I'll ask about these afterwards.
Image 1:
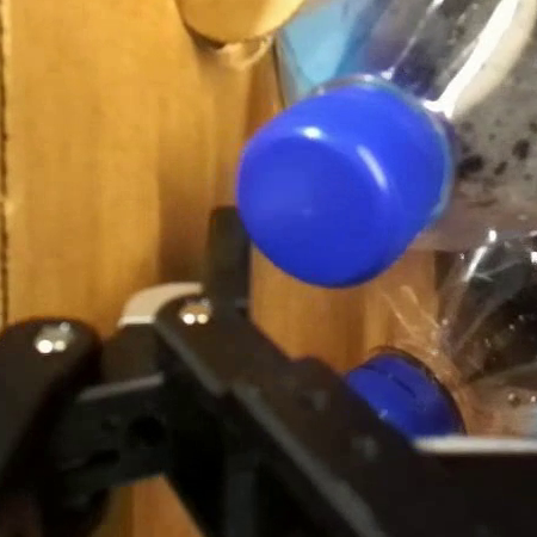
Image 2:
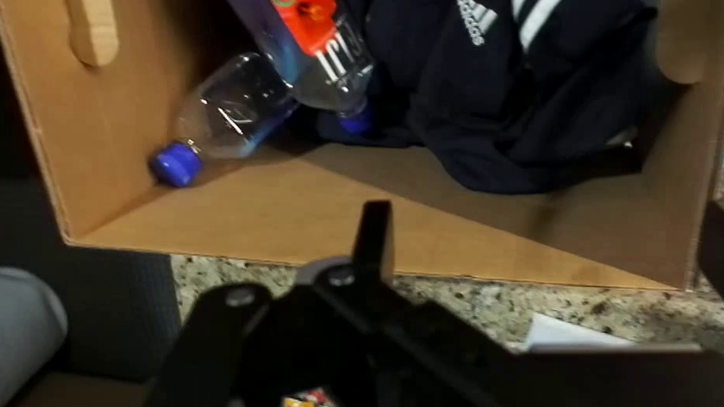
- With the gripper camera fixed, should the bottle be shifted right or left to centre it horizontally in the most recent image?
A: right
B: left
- A: right
